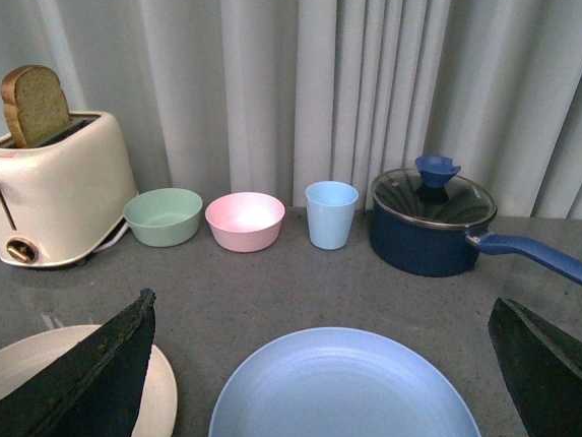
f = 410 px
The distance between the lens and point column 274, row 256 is 22.7 in.
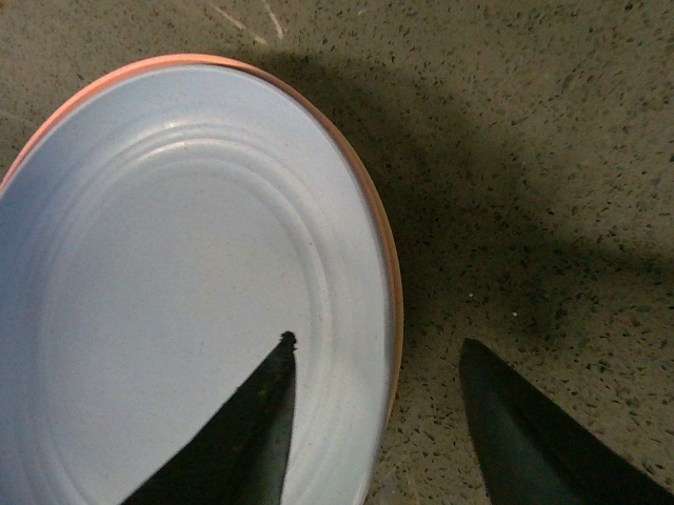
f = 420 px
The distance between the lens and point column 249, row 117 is 6.5 in.
